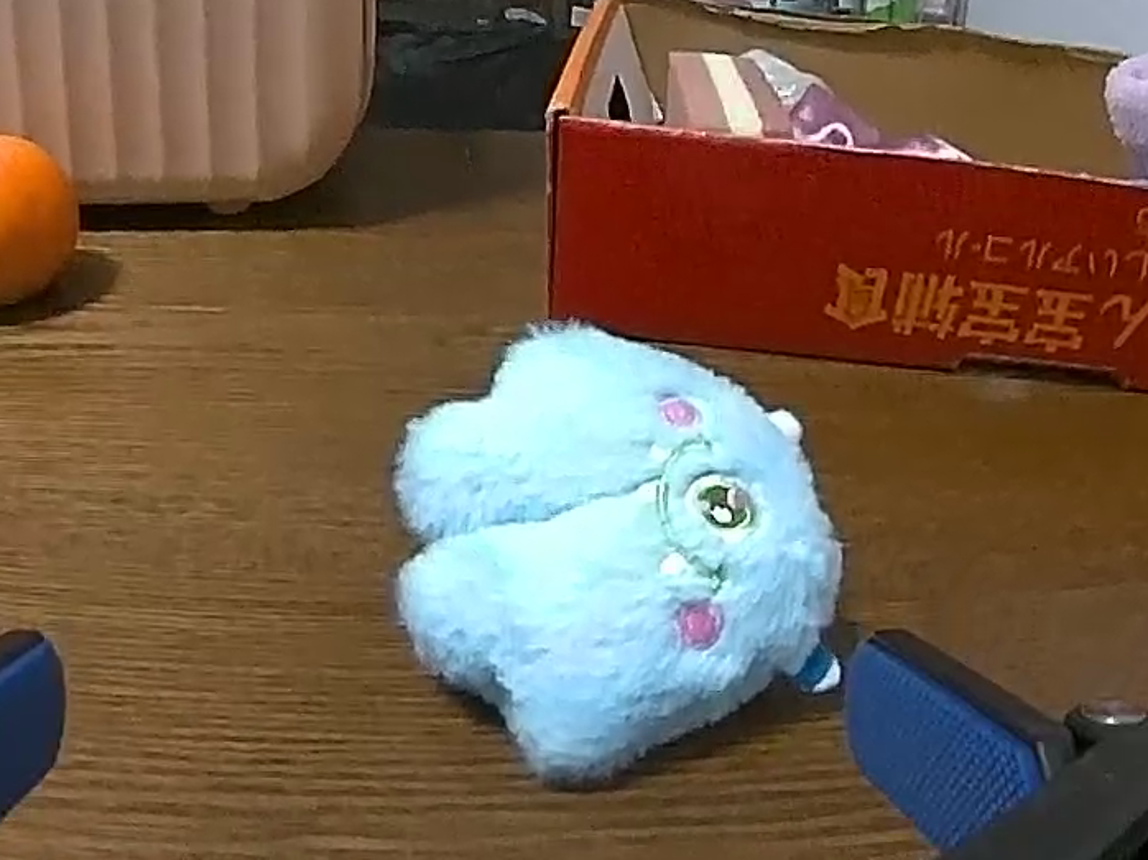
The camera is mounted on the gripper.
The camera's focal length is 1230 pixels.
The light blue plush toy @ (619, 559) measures 0.09 m across.
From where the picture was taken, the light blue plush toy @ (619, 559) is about 0.22 m away.
